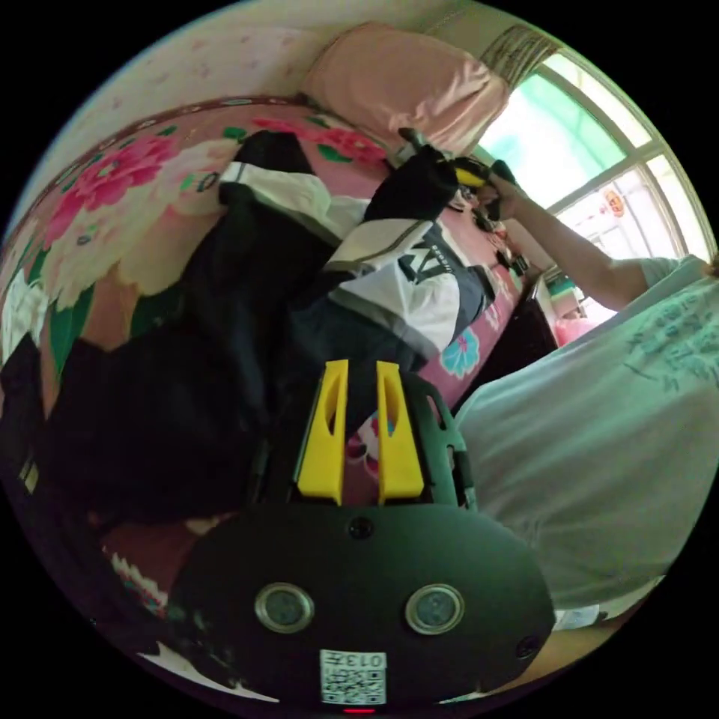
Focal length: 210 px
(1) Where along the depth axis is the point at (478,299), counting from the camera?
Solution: I'd say 0.575 m.
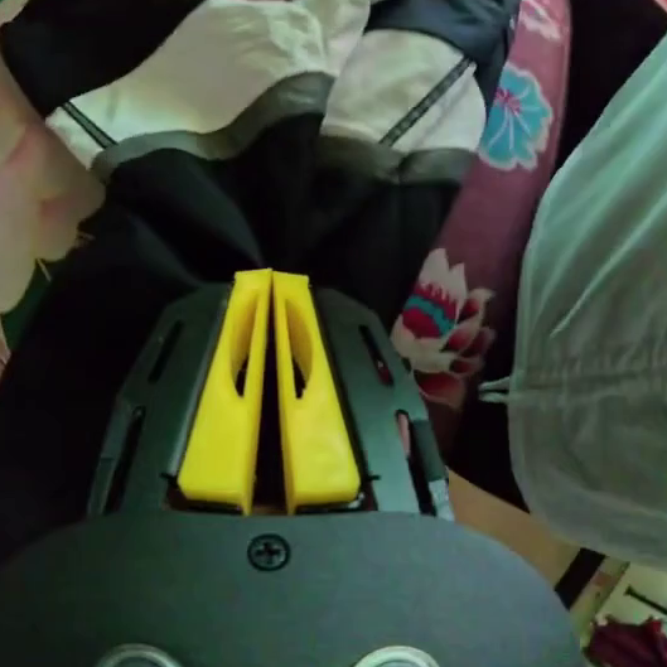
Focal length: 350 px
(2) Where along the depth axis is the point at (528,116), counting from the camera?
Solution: I'd say 0.436 m.
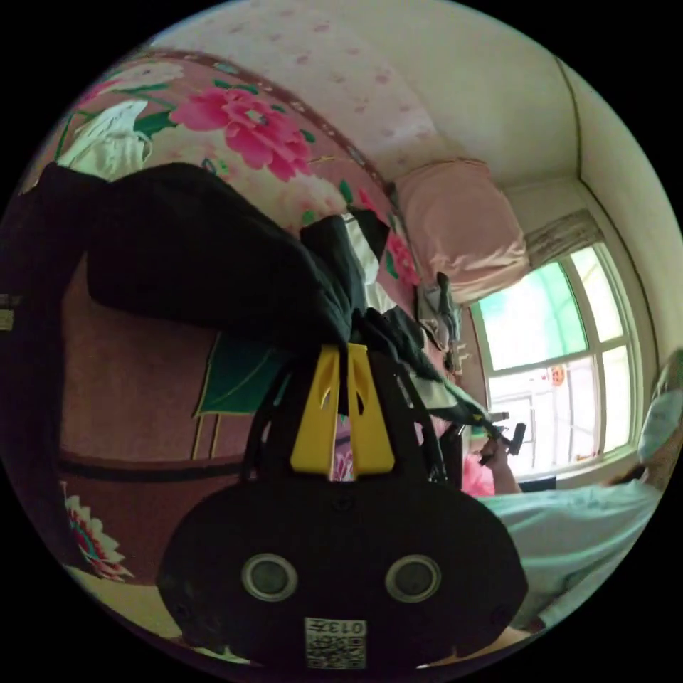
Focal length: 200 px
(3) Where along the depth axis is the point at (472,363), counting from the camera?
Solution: I'd say 1.716 m.
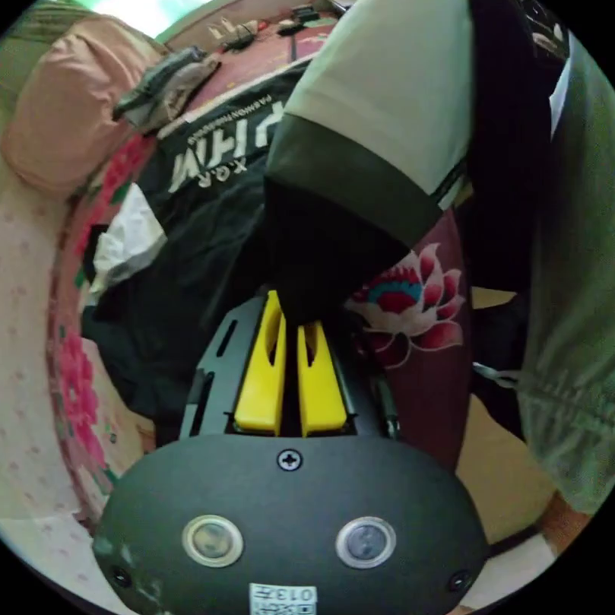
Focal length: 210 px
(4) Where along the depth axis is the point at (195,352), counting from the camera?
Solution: I'd say 0.316 m.
